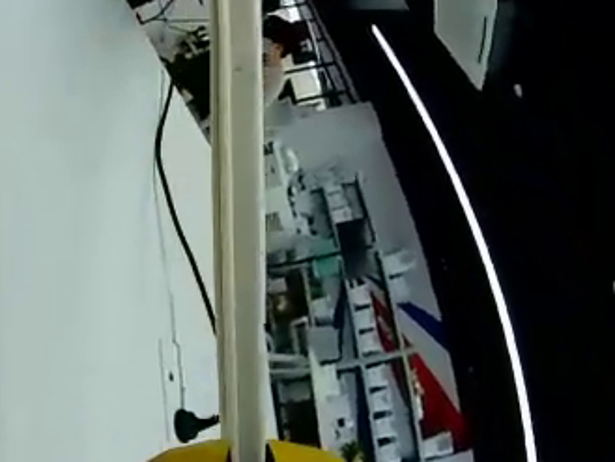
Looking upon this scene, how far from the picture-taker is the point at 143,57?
1.581 ft

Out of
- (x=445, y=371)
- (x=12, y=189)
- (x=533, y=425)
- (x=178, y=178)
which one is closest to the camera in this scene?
(x=12, y=189)

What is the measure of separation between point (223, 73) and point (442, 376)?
479.6cm

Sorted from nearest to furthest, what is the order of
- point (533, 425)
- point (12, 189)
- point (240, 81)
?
point (240, 81) → point (12, 189) → point (533, 425)

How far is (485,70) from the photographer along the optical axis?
2.616 metres

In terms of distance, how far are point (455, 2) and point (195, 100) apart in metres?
2.215

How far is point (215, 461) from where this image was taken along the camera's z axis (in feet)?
0.269

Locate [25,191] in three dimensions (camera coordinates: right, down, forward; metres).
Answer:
(-0.178, -0.029, 0.205)

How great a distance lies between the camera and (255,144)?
0.226 feet

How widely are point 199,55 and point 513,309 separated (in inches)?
125.90

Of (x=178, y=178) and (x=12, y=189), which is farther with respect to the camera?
(x=178, y=178)

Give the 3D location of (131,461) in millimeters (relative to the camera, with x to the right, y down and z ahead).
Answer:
(-133, 180, 248)

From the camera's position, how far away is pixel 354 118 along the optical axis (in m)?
5.247

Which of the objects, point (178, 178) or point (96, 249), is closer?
point (96, 249)

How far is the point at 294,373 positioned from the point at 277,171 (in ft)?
5.389

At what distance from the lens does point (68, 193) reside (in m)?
0.257

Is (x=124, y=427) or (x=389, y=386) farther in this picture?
(x=389, y=386)

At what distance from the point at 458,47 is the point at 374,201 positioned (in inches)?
93.59

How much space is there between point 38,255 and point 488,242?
3.718 metres

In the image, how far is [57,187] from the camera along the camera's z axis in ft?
0.797

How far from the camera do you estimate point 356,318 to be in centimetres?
464.1

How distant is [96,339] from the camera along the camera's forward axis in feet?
0.832

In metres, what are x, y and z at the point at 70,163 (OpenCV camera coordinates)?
(-0.183, -0.057, 0.266)
